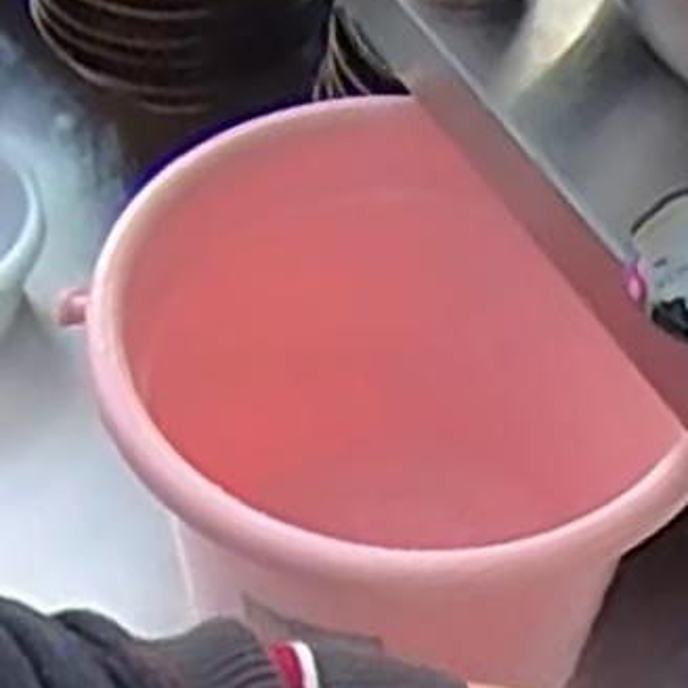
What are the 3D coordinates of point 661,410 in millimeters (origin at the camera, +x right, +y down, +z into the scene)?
(143, 30, 713)

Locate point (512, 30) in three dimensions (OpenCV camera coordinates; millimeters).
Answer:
(70, -130, 649)

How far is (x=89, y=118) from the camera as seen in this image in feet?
3.39

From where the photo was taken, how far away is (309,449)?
0.74m

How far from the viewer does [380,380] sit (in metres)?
0.73

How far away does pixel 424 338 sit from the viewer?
2.366 ft

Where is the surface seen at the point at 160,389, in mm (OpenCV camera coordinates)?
(-84, 21, 724)

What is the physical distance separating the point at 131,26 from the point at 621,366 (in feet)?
1.25

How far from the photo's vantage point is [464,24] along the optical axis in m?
0.65

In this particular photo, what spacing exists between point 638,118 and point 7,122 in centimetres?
47.4

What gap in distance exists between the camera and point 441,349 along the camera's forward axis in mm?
721

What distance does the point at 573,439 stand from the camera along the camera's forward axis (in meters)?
0.73

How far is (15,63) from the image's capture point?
104.7 cm

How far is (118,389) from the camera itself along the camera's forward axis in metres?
0.59
